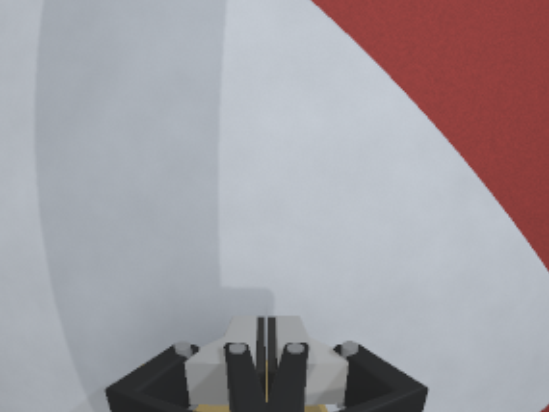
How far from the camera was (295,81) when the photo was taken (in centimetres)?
17.6

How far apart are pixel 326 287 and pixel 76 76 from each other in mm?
167

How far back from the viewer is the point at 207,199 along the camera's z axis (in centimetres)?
19.0

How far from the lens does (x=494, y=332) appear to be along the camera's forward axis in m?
0.208

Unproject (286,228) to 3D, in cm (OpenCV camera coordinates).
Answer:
(0.6, 1.1, 19.3)

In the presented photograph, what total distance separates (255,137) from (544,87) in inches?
49.43

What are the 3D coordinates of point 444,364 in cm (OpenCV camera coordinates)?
(10.2, 9.7, 21.4)

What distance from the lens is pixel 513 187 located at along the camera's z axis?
3.635ft

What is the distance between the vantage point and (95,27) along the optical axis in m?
0.169

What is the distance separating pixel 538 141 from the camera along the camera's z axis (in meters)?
1.070

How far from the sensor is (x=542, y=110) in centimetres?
104.5

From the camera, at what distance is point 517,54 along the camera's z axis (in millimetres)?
1005

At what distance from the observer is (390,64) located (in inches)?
40.44

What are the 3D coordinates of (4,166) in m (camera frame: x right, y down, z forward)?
(-0.151, -0.021, 0.187)
